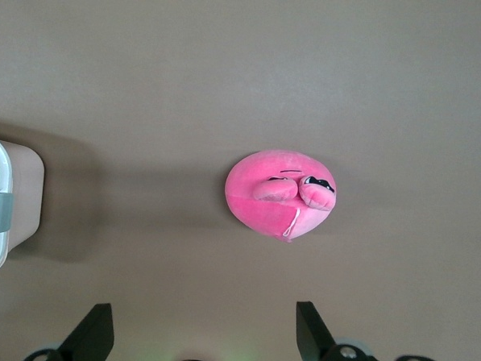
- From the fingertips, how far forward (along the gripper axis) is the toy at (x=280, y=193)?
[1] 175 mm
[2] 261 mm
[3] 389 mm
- [2] 261 mm
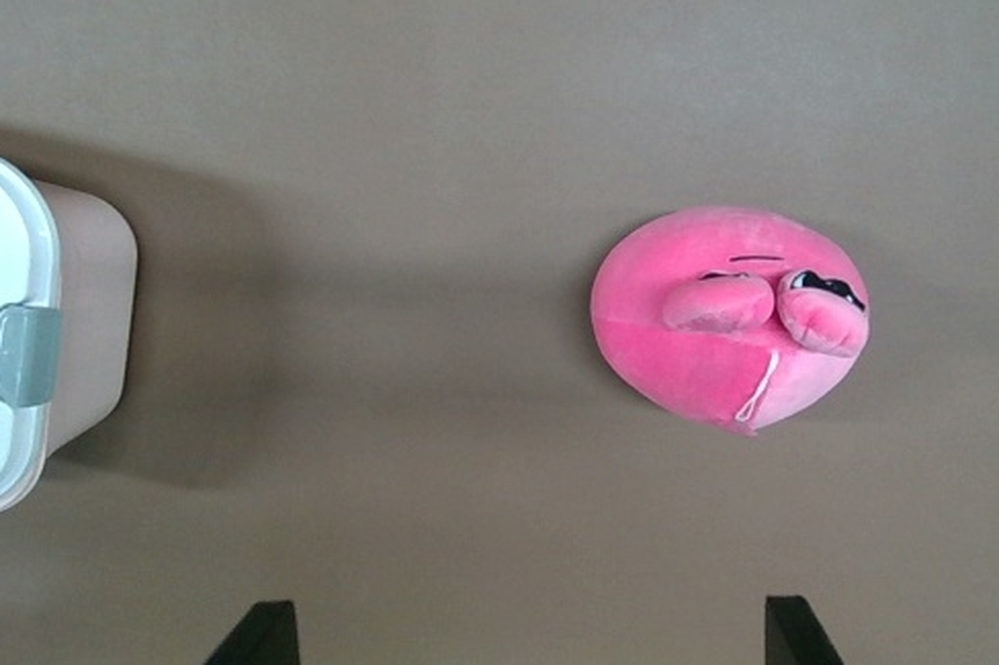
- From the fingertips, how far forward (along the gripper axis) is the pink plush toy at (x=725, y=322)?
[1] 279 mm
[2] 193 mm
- [1] 279 mm
